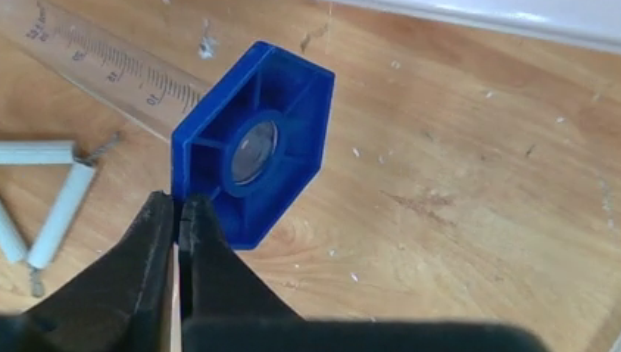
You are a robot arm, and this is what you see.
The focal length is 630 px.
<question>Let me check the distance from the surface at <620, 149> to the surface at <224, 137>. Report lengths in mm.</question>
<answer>around 194 millimeters</answer>
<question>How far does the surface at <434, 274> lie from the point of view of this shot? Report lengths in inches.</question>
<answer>around 11.2 inches</answer>
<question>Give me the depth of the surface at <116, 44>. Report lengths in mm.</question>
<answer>around 199 millimeters</answer>
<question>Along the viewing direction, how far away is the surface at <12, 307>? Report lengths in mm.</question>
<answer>around 293 millimeters</answer>
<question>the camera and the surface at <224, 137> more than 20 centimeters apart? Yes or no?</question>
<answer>no</answer>
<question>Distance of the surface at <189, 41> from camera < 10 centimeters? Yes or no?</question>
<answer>no</answer>
